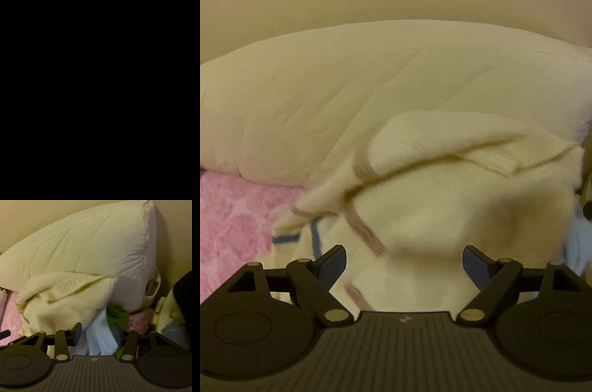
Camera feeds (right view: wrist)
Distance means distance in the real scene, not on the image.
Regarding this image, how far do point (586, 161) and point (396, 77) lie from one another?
1.796ft

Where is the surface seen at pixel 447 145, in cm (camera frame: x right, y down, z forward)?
(4.4, -4.3, 19.4)

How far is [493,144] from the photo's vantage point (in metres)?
0.20

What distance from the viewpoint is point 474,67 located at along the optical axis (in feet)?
0.77

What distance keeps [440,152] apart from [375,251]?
0.11 metres

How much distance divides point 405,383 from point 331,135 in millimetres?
309

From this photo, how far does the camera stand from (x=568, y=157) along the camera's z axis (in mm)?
202

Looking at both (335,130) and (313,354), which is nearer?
(313,354)

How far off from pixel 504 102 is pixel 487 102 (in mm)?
21

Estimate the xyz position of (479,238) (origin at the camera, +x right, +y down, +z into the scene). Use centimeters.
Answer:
(7.3, 3.8, 19.2)

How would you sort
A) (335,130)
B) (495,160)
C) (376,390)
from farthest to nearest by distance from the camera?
1. (335,130)
2. (495,160)
3. (376,390)

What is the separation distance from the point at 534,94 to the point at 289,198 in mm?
463

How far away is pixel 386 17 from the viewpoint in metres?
0.32

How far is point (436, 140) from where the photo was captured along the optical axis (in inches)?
7.62

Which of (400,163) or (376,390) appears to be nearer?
(376,390)

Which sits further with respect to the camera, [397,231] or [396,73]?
[396,73]

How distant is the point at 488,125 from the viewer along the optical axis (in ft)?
0.64

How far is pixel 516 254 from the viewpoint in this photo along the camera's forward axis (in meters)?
0.19

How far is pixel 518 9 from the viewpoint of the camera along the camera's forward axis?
24.5cm

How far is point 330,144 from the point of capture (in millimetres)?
314

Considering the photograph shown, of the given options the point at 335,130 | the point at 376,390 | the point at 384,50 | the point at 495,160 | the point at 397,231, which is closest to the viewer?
the point at 376,390

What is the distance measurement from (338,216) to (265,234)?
275 mm

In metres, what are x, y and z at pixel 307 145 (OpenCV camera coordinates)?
(-0.132, -0.075, 0.324)
